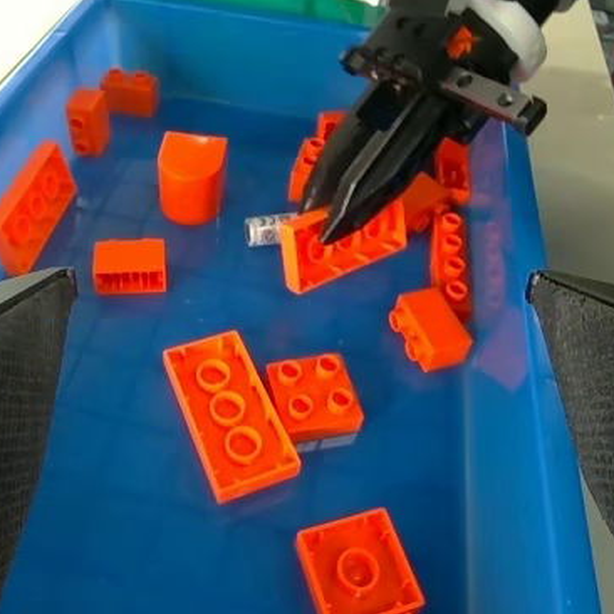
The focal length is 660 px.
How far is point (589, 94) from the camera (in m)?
0.430
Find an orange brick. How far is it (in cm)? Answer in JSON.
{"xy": [249, 455], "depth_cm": 22.1}
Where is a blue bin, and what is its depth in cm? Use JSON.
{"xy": [130, 549], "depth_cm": 21.1}
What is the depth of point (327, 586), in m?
0.194
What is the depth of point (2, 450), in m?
0.073
